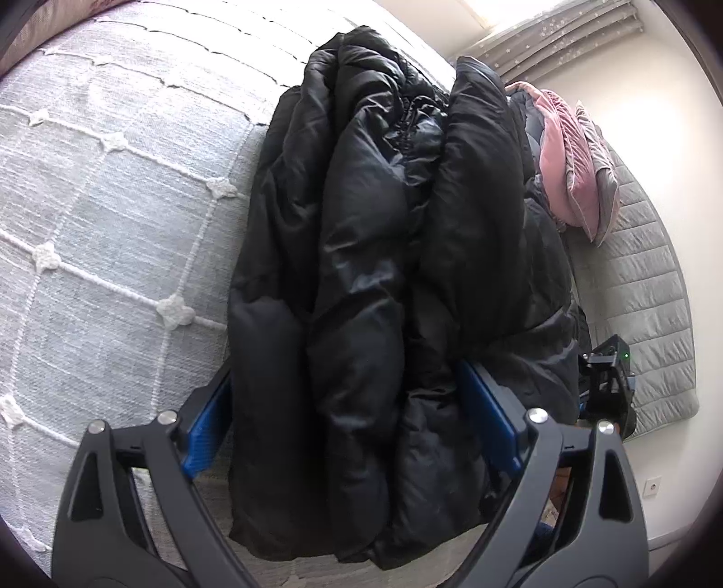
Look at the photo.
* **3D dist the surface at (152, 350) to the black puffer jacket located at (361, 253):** 10 centimeters
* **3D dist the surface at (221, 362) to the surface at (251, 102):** 18 centimeters
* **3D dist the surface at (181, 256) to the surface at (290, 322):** 7 centimeters
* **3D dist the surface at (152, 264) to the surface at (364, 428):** 11 centimeters
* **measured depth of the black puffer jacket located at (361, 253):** 8 centimeters
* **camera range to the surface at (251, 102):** 16 centimeters
